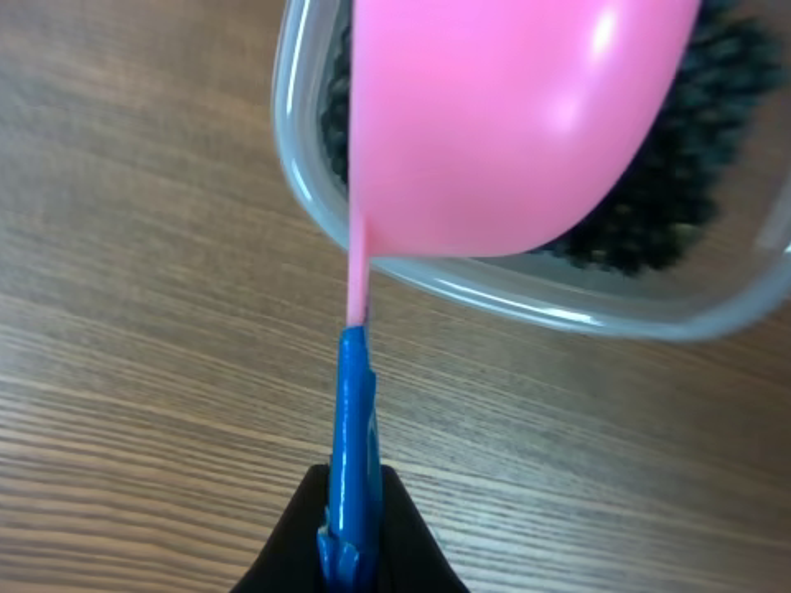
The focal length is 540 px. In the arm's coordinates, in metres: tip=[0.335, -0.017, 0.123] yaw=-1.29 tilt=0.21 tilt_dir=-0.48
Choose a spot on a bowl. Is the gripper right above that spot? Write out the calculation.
Bowl: pixel (790, 190)
Where the gripper would land: (309, 292)
Offset right in the image ≈ 0.138 m
Offset up in the image ≈ 0.048 m
Image right, in the arm's axes = (cos(yaw), sin(yaw)) = (cos(-1.29), sin(-1.29)) = (0.277, -0.961)
Image up, in the arm's axes = (-sin(yaw), cos(yaw)) = (0.961, 0.277)
Move = offset right × image right + offset up × image up = 0.138 × (0.277, -0.961) + 0.048 × (0.961, 0.277) = (0.084, -0.119) m
Target = tip + move = (0.335, -0.017) + (0.084, -0.119) = (0.419, -0.136) m
Distance to move = √(0.084² + (-0.119)²) = 0.146 m
Lined up (within 0.02 m)? 0.146 ≥ 0.02, so no
